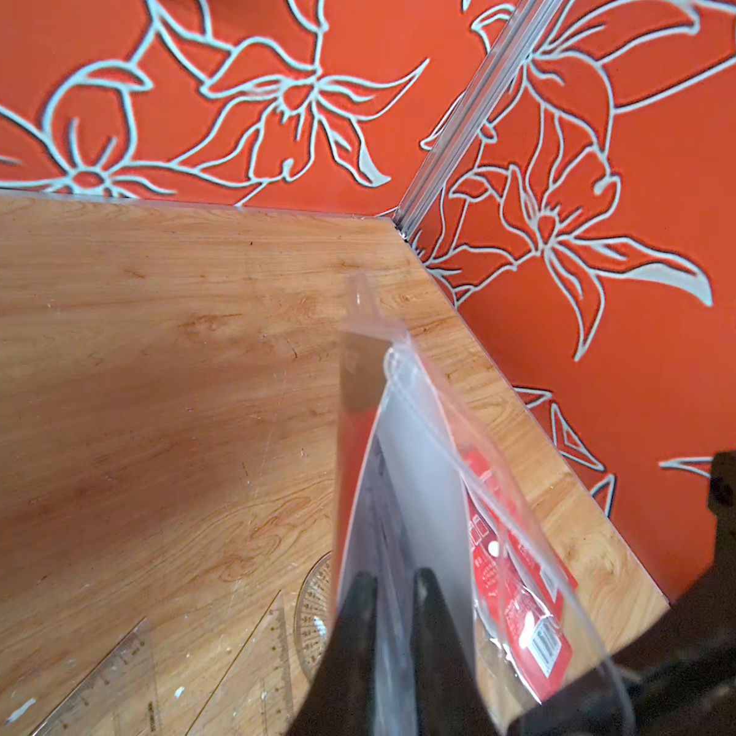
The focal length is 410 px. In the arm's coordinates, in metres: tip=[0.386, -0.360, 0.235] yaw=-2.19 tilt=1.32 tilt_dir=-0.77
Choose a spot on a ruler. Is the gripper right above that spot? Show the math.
Ruler: pixel (109, 706)
Where the gripper would land: (392, 589)
Error right in the picture ≈ -0.045 m
Error up in the picture ≈ 0.003 m
Picture right, in the arm's axes = (cos(yaw), sin(yaw)) = (cos(-2.19), sin(-2.19)) = (-0.580, -0.814)
Picture up, in the arm's axes = (-sin(yaw), cos(yaw)) = (0.814, -0.580)
Move = error right × picture right + error up × picture up = -0.045 × (-0.580, -0.814) + 0.003 × (0.814, -0.580) = (0.029, 0.035) m
New position = tip + move = (0.386, -0.360) + (0.029, 0.035) = (0.415, -0.325) m
Length of the move = √(0.029² + 0.035²) = 0.045 m
Lined up (within 0.02 m)? 0.045 ≥ 0.02, so no
